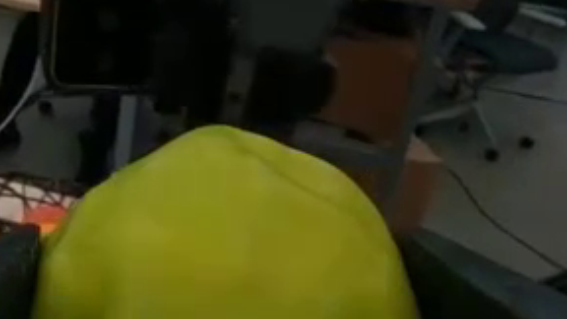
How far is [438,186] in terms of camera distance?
3037 mm

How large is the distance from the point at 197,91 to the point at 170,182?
15.0cm

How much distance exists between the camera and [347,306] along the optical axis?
0.088 m

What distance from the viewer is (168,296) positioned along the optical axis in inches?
3.23

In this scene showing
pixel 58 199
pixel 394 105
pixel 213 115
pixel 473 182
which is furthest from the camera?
pixel 473 182

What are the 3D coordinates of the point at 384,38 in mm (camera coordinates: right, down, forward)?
(331, -411, 2253)

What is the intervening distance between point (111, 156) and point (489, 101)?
2.723 meters

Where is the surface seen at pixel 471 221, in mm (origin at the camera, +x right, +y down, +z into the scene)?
(754, 255, 2805)

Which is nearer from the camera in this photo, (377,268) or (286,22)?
(377,268)

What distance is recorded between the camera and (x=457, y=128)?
12.309 ft

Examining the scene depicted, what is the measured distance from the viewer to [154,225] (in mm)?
88

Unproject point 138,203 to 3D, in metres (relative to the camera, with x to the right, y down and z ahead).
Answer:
(-0.021, 0.006, 0.091)

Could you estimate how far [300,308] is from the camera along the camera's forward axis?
3.35 inches

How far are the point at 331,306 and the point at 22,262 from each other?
0.145 ft

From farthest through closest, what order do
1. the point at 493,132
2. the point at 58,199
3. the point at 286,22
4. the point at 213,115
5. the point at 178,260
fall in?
the point at 493,132 > the point at 58,199 > the point at 213,115 > the point at 286,22 > the point at 178,260

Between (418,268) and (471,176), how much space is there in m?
3.230

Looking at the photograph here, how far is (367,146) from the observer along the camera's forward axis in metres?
2.335

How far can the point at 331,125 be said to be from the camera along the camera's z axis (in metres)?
2.378

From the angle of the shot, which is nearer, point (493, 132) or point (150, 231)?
point (150, 231)

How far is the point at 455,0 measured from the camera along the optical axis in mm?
2057

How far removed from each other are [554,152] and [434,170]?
1.446 m

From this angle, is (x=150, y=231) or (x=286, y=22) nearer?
(x=150, y=231)
